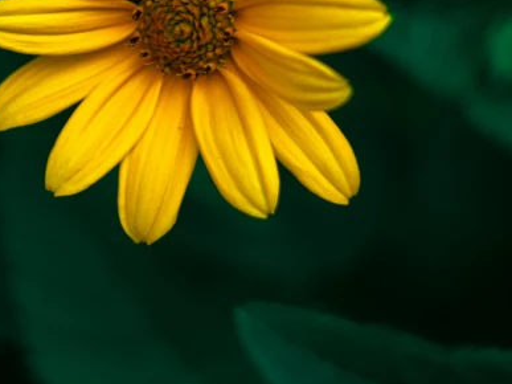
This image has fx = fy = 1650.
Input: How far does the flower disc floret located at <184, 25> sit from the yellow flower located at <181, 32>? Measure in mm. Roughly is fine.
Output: 1 mm
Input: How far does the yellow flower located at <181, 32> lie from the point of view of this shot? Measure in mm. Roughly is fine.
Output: 237 mm
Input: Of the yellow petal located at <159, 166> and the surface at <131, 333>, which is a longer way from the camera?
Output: the surface at <131, 333>
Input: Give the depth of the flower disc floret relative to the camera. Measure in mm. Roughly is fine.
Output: 238 mm
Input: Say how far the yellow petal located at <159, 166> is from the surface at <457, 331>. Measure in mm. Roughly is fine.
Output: 116 mm
